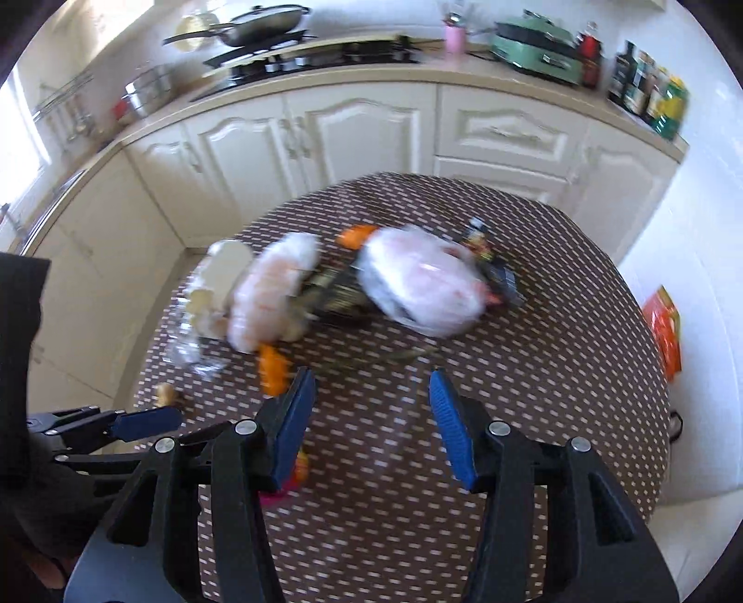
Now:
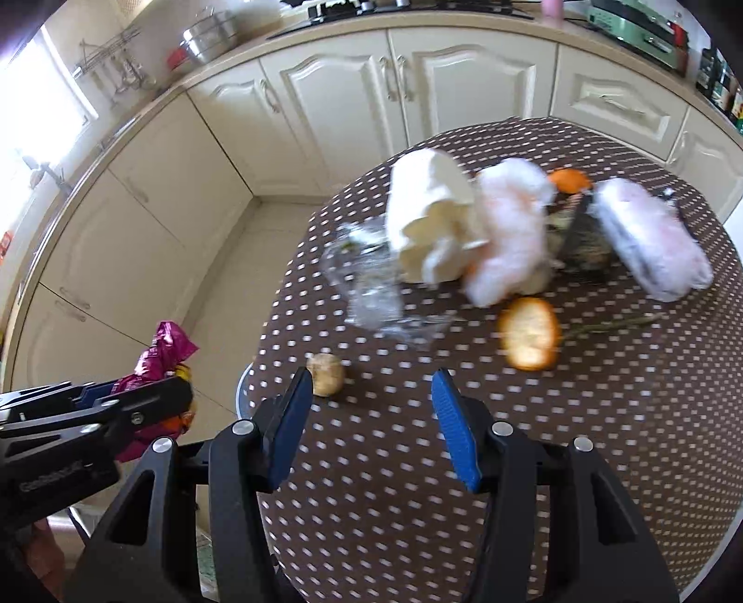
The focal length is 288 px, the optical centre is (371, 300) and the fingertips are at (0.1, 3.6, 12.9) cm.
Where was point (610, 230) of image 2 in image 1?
[368, 278]
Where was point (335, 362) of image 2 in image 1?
[169, 388]
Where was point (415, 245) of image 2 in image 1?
[194, 314]
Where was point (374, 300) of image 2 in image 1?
[183, 348]
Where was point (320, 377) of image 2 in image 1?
[160, 397]
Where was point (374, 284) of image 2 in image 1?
[185, 337]
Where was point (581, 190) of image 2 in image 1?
[364, 245]
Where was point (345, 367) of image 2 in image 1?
[178, 391]
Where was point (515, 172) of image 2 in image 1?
[287, 246]
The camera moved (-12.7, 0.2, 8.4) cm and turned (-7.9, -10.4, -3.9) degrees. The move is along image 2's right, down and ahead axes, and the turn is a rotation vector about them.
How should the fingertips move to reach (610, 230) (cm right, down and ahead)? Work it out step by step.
Match in image 1: (368, 278)
Lens distortion: too large to triangulate
Depth ≈ 14.7 cm
Right of the camera ≈ 17.1 cm
Down from the camera ≈ -5.0 cm
Offset = (right, down, depth) − fingertips = (17.1, -5.0, 14.7) − (0.1, 3.6, 12.9) = (17.0, -8.6, 1.8) cm
Is that point where the fingertips would close? no
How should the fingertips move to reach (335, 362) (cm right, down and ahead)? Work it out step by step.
Match in image 1: (169, 388)
Lens distortion: too large to triangulate
Depth ≈ 16.4 cm
Right of the camera = (x − centre x) × depth / focal length = (335 − 371) × 16.4 / 288 = -2.0 cm
Down from the camera = (y − centre y) × depth / focal length = (362 − 300) × 16.4 / 288 = 3.5 cm
Offset = (right, down, depth) − fingertips = (-2.0, 3.5, 16.4) − (0.1, 3.6, 12.9) = (-2.1, -0.1, 3.5) cm
Is that point where the fingertips would close? no
